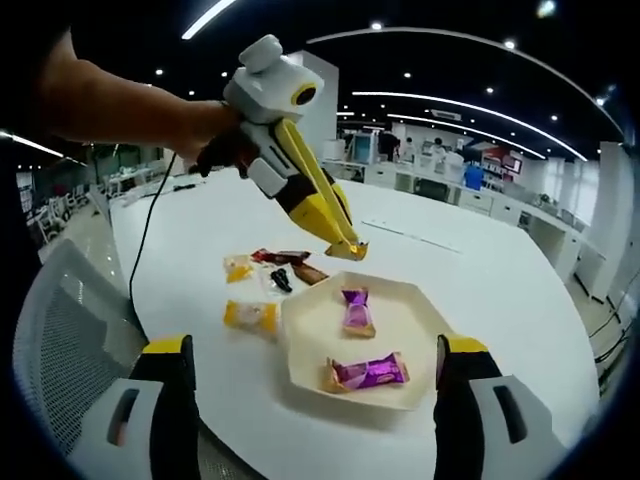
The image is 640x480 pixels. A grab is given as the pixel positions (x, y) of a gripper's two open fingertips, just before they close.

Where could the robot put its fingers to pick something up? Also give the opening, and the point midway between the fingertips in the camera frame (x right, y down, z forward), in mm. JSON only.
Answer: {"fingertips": [[232, 335], [257, 298]], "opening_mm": 76, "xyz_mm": [-94, 95, 263]}

